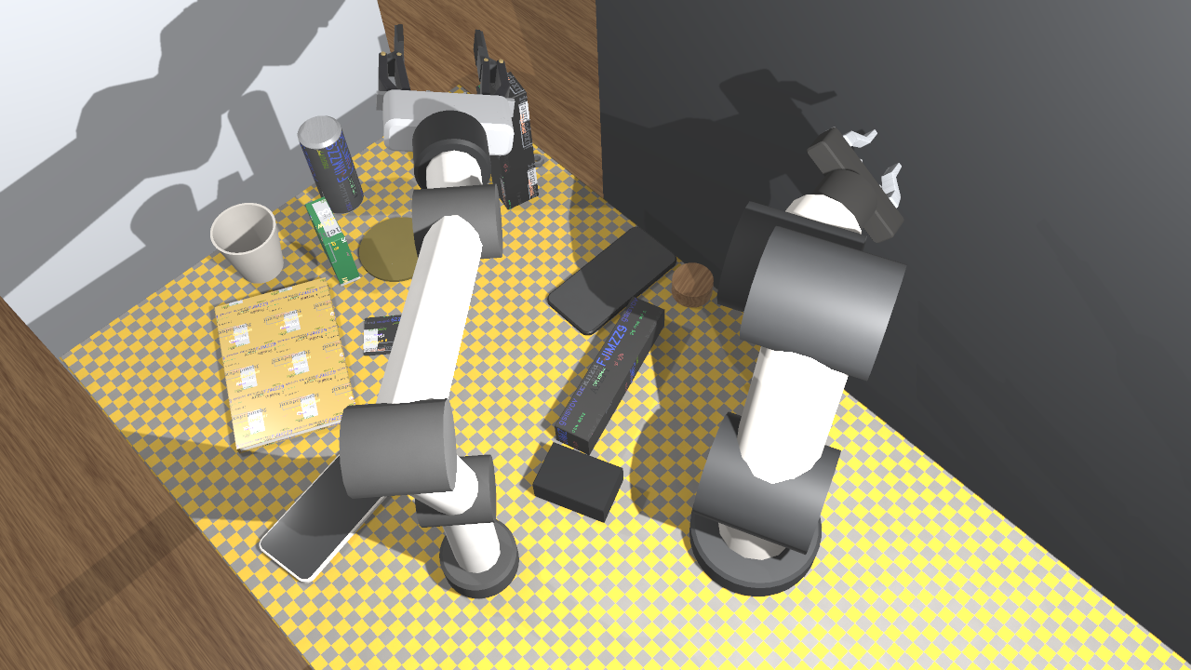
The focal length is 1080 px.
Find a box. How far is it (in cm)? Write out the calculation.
Location: (578, 482)
Opposite edges: (541, 467), (615, 496)
Apparent size = sqrt((615 - 541)**2 + (496 - 467)**2) = 79 px
Real size ~ 8.7 cm
Distance = focal length * real size / apparent size = 1080 * 8.7 / 79 = 118.9 cm
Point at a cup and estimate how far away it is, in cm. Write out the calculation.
Location: (247, 235)
Opposite edges: (226, 210), (280, 270)
Apparent size = sqrt((280 - 226)**2 + (270 - 210)**2) = 81 px
Real size ~ 9.7 cm
Distance = focal length * real size / apparent size = 1080 * 9.7 / 81 = 129.3 cm
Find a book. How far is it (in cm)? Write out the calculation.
Location: (283, 365)
Opposite edges: (225, 378), (343, 351)
Apparent size = sqrt((343 - 225)**2 + (378 - 351)**2) = 121 px
Real size ~ 13.9 cm
Distance = focal length * real size / apparent size = 1080 * 13.9 / 121 = 124.1 cm
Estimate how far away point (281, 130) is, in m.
1.60
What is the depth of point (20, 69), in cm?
124.8
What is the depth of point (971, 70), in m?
1.17
